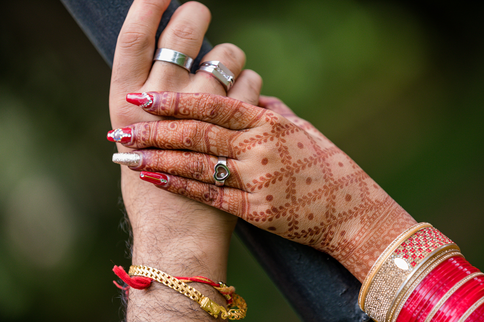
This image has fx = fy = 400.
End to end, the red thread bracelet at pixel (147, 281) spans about 6.2 cm.
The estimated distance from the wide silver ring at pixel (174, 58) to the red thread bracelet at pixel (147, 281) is 11.9 cm.
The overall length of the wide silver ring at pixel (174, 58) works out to 2.1 cm.
